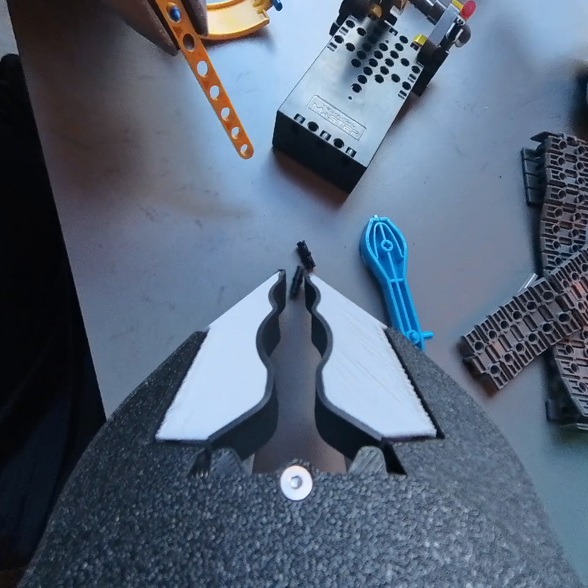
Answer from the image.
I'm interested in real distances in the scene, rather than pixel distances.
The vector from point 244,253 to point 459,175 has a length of 16 centimeters.
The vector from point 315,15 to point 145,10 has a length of 16 centimeters.
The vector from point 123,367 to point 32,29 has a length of 19 centimeters.
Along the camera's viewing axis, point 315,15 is 21 centimeters out.
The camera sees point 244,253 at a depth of 15 centimeters.
